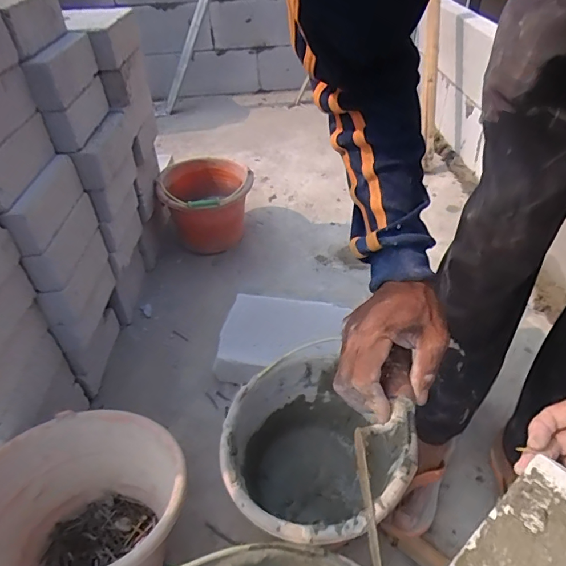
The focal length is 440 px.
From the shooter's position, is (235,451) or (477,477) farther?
(477,477)

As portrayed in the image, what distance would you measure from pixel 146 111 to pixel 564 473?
1.108 meters

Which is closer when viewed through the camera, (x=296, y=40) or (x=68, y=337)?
(x=296, y=40)

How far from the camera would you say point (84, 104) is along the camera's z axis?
82.6cm

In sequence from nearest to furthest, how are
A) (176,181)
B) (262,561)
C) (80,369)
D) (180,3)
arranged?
1. (262,561)
2. (80,369)
3. (176,181)
4. (180,3)

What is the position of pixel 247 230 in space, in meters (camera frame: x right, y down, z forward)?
(-0.111, -0.166, 1.406)

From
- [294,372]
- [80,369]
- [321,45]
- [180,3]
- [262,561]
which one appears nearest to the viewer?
[321,45]

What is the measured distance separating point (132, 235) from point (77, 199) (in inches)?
10.23

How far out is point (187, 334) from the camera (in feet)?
3.509

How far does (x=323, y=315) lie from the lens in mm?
1052

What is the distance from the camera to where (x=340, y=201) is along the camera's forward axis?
59.71 inches

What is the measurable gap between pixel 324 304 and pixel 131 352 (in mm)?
466

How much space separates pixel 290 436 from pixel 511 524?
512 millimetres

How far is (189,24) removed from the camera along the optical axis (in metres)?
2.135

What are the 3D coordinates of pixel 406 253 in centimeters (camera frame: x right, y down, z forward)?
(11.6, -2.7, 41.5)

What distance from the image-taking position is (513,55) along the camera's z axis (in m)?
0.466

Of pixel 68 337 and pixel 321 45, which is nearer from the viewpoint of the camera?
pixel 321 45

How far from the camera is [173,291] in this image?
1.181 m

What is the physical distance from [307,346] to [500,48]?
1.624 feet

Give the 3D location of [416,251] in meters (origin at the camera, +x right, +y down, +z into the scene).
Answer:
(0.125, -0.030, 0.415)

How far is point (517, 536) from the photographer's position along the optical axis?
0.316 meters

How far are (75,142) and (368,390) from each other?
2.302 ft

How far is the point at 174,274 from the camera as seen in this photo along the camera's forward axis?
49.26 inches
